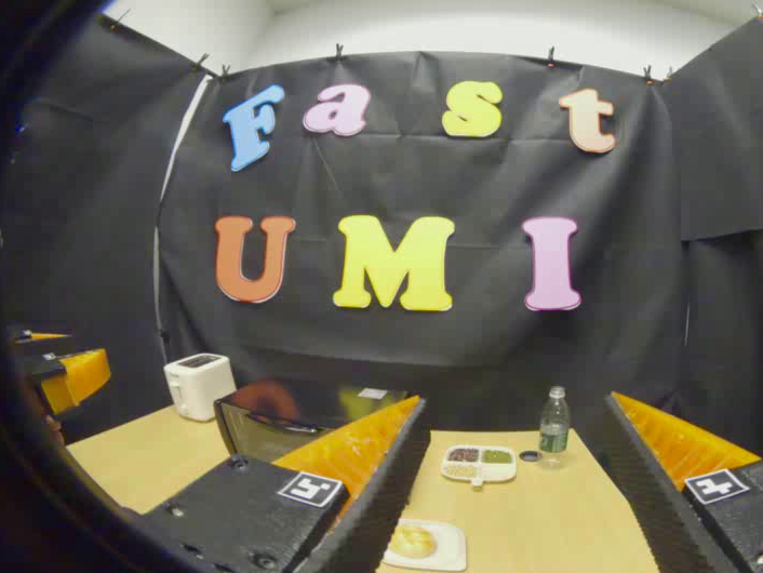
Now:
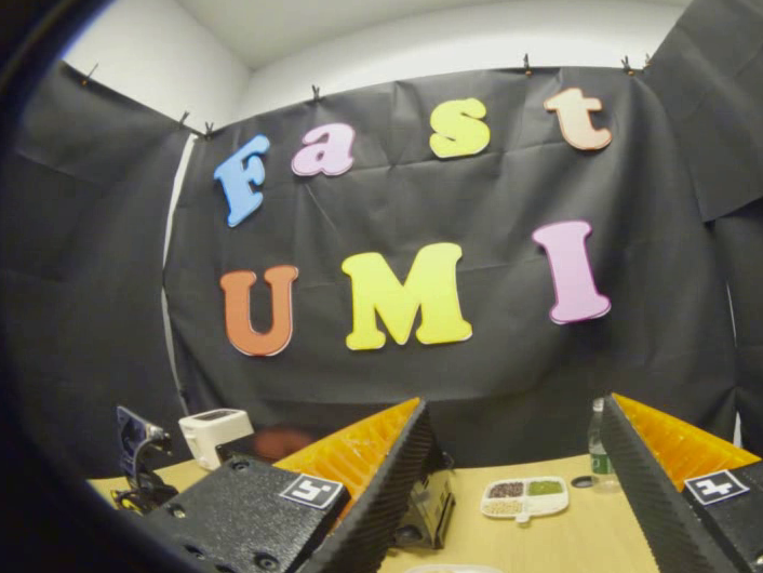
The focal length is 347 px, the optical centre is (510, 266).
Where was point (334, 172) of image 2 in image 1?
[344, 132]
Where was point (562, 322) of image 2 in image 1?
[535, 309]
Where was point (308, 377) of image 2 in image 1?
[291, 328]
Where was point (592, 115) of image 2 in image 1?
[602, 118]
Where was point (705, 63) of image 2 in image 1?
[724, 95]
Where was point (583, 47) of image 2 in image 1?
[610, 46]
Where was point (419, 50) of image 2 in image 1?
[450, 19]
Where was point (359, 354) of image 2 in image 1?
[343, 310]
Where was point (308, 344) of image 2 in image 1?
[295, 295]
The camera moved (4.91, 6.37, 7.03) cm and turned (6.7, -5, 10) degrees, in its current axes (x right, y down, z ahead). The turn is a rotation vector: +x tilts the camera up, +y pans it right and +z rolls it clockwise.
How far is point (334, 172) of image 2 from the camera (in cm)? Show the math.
Match in image 1: (344, 132)
Lens distortion: too large to triangulate
Estimated depth: about 95.0 cm
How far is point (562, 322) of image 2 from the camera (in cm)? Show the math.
Match in image 1: (535, 309)
Lens distortion: too large to triangulate
Estimated depth: about 88.0 cm
